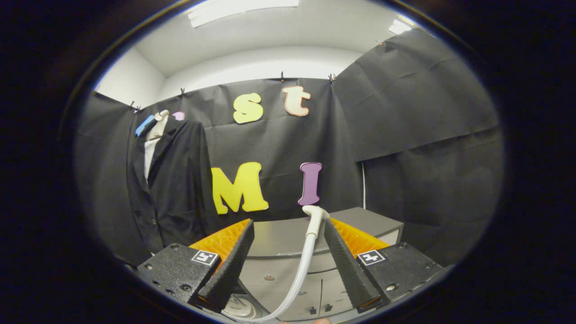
Between the surface at (x=390, y=182) and the surface at (x=299, y=203), what's closest to the camera?

the surface at (x=390, y=182)

distance camera the surface at (x=204, y=127)
Report lengths in centimeters. No need to be exact.

about 77 cm

which one is more distant the surface at (x=311, y=74) or the surface at (x=387, y=227)

the surface at (x=311, y=74)

Taking the surface at (x=199, y=148) as the closer one, how much farther is the surface at (x=378, y=126)? Report lengths in centimeters. No need to be exact.

about 24 cm

